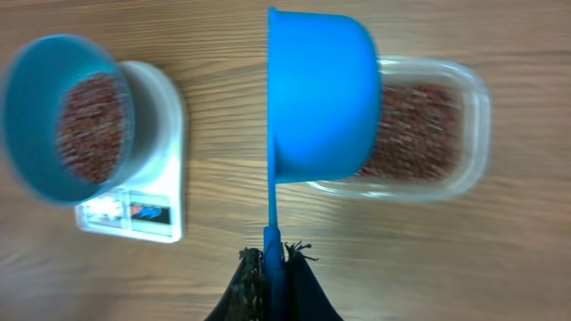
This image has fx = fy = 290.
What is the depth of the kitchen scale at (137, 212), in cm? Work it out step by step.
Actual size ≈ 22.0 cm
Edge pixels: (126, 236), (152, 66)
Apparent size = √((152 − 126)² + (236 − 66)²) = 172 px
Depth = focal length × actual size ÷ apparent size = 290 × 22.0 ÷ 172 = 37.1 cm
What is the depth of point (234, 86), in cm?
34.7
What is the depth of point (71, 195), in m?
0.304
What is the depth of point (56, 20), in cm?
40.5
